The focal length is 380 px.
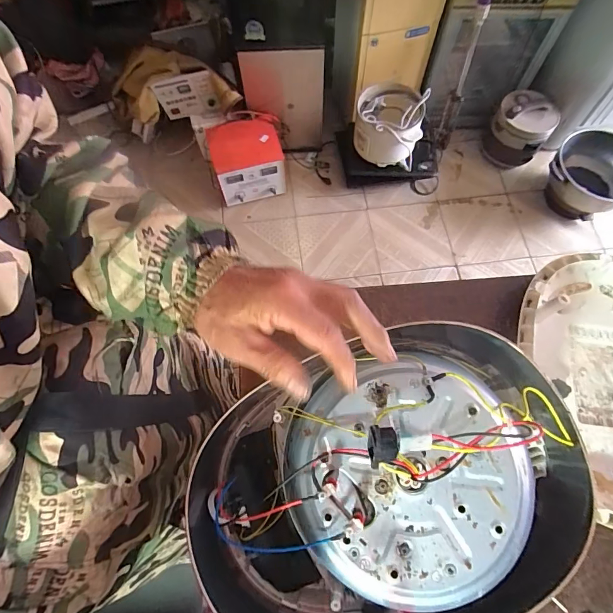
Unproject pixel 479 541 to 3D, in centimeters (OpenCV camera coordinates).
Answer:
(13.9, 18.9, 30.7)

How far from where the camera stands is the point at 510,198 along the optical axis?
1.472 m

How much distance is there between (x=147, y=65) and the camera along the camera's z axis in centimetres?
121.6

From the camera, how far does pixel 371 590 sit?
31.6cm

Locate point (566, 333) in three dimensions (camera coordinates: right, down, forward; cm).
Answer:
(36.2, 3.7, 53.3)

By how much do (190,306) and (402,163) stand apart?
1255mm

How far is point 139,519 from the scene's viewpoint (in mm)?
380

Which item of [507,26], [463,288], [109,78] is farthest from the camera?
[109,78]

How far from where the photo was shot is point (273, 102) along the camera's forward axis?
1.300 meters

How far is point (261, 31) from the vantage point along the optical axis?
3.484ft

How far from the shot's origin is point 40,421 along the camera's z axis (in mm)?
297

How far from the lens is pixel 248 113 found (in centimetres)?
130.3

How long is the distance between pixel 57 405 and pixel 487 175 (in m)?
1.606

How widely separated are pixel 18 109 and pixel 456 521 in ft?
1.500

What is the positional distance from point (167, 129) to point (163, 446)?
134.5cm

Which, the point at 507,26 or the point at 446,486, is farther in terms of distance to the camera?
the point at 507,26

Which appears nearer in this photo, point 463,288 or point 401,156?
point 463,288

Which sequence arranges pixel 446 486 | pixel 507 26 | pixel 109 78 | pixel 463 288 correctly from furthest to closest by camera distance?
pixel 109 78 → pixel 507 26 → pixel 463 288 → pixel 446 486

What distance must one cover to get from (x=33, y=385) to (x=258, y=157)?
118.3cm

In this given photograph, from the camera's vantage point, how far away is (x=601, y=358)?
531 millimetres

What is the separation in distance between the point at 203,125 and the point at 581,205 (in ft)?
4.577

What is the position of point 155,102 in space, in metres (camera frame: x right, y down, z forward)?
(-0.523, -0.706, 1.323)
